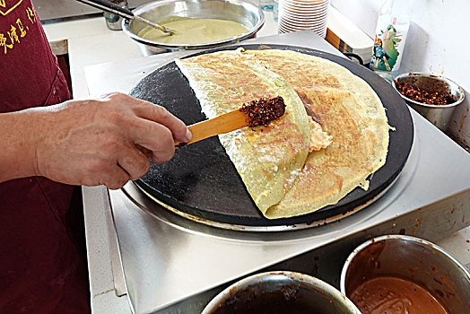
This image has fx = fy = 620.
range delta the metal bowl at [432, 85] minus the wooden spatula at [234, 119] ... 8.2 in.
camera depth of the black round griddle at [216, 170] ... 33.0 in.
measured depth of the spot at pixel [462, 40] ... 40.6 in.
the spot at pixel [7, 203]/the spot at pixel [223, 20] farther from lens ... The spot at pixel [223, 20].
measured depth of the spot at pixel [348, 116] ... 35.8 in.
